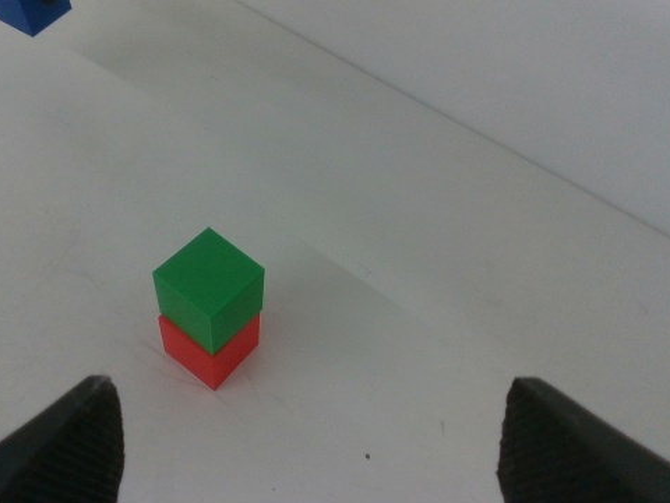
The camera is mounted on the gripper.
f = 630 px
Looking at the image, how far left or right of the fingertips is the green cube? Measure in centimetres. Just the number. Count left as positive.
+5.3
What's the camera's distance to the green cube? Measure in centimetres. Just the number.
38.4
